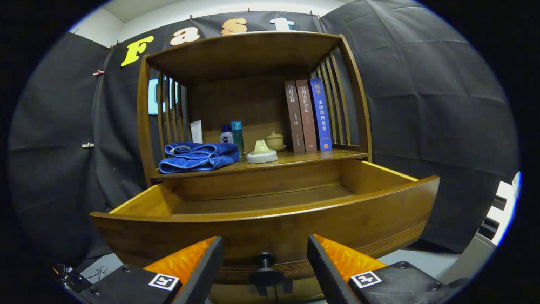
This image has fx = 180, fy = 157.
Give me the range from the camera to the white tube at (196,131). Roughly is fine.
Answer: 61 cm.
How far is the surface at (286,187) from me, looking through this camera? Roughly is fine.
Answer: 48 cm.
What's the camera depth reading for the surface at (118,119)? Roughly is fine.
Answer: 87 cm.
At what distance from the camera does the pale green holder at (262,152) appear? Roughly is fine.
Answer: 41 cm.
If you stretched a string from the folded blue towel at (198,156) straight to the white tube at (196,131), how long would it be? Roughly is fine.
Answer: 25 cm.
